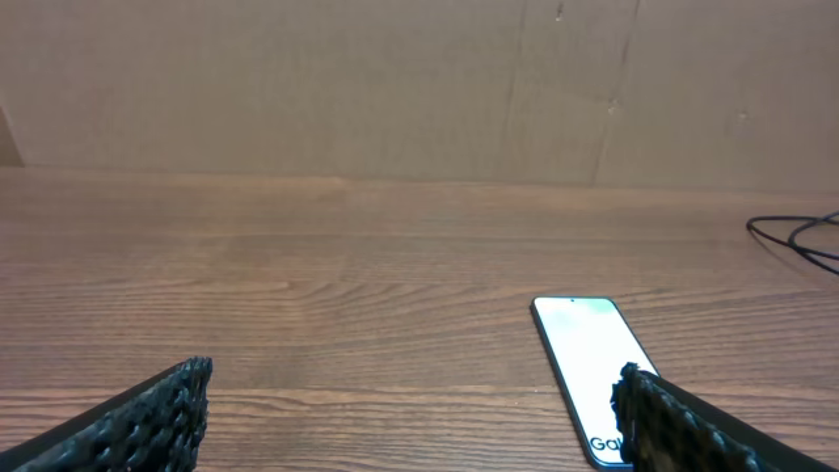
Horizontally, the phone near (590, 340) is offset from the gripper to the right.
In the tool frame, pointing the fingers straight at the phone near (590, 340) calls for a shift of 14 cm right and 15 cm down.
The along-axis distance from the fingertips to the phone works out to 20 cm.
